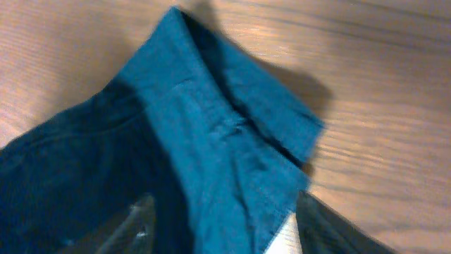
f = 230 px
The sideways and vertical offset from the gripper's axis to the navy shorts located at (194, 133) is 1.2 inches left and 1.4 inches down.
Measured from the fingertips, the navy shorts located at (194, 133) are 5.8 inches away.
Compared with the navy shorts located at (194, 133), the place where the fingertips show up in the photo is lower.
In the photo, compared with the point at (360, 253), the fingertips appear higher.
